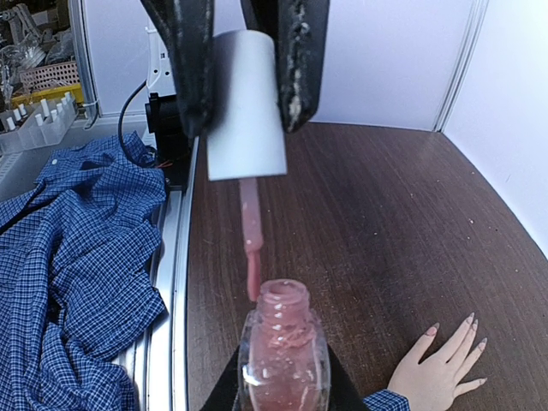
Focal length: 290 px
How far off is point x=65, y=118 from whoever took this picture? It's 57cm away.
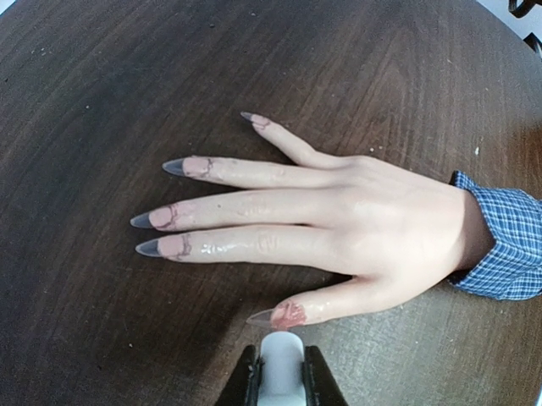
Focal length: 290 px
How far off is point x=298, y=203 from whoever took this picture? It's 14cm away.
